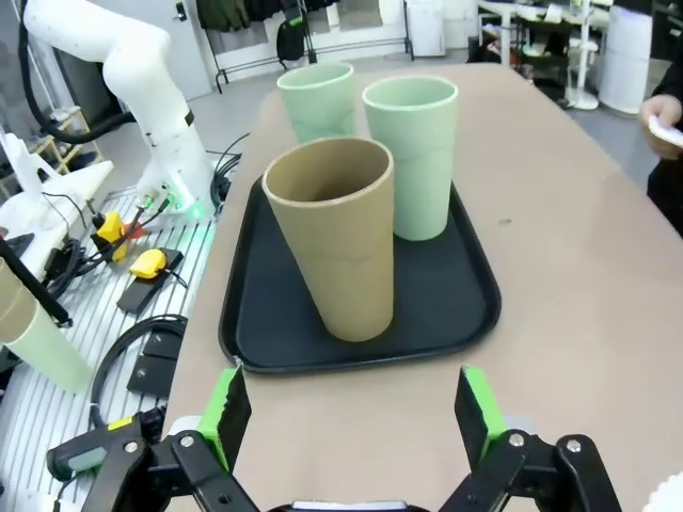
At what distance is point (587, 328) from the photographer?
30.3 centimetres

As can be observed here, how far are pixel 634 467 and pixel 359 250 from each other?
0.894 ft

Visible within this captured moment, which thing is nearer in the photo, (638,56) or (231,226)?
(231,226)

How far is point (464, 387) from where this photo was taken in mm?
125

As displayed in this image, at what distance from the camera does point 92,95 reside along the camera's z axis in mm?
4110

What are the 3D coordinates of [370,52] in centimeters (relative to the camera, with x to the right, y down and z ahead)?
(29.5, -231.9, 370.1)

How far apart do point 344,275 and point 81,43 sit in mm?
672

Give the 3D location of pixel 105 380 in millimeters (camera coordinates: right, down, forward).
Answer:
(-382, 178, 524)

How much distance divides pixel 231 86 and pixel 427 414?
4320 mm

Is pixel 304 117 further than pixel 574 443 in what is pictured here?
Yes

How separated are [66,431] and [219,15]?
12.806 ft

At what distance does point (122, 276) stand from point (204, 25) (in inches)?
145.34

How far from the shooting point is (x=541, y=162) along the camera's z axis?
19.34 inches

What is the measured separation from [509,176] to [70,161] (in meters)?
3.545

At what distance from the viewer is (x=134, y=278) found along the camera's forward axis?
650 mm

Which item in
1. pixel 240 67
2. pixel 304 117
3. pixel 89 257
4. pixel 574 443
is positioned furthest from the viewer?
pixel 240 67

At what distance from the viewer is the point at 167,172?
0.733 m

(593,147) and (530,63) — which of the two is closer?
(593,147)

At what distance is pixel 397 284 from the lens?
1.227 ft

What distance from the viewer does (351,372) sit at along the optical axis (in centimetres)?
32.0

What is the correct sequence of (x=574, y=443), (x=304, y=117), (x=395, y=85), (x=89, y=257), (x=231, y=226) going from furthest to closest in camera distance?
(x=89, y=257) → (x=231, y=226) → (x=304, y=117) → (x=395, y=85) → (x=574, y=443)

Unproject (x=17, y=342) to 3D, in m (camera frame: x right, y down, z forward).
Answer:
(-0.453, 0.102, 0.396)

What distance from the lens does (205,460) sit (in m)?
0.085
